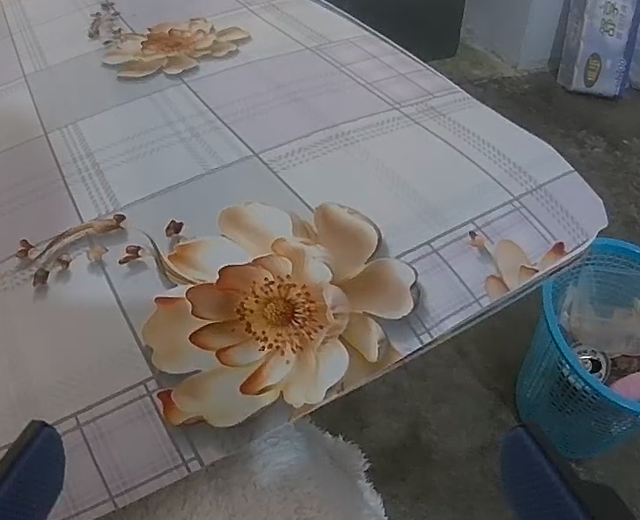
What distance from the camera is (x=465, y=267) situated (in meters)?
0.230

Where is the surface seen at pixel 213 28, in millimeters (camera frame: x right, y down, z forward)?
(-81, -183, 393)

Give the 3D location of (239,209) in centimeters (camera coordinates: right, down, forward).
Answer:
(-3.7, -2.4, 25.3)

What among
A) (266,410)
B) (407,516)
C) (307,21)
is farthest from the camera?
(407,516)

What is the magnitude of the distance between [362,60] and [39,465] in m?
0.337

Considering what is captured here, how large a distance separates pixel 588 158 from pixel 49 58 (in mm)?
1090

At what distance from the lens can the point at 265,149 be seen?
286 millimetres

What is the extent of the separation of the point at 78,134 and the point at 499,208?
0.791ft

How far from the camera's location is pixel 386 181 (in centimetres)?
26.7

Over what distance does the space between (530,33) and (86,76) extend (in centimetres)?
126.7

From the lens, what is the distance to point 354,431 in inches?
25.91

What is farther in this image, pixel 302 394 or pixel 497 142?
pixel 497 142

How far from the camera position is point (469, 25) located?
4.572ft

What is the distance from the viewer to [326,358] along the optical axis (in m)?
0.202

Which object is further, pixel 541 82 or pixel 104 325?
pixel 541 82

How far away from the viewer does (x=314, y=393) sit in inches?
7.63

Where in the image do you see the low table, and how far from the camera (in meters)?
[65, 183], 0.265 meters

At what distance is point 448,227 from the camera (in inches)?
9.65
